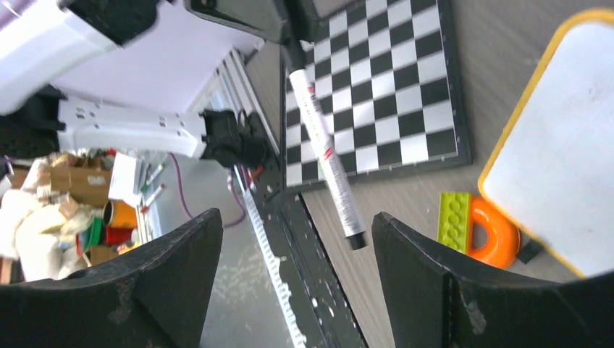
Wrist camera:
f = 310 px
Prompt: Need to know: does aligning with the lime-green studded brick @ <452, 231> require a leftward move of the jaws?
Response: No.

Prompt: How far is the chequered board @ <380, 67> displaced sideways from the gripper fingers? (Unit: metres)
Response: right 0.121

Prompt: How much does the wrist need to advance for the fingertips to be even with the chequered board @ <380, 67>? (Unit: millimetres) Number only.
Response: 348

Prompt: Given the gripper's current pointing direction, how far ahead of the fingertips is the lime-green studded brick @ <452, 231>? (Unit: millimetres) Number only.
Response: 103

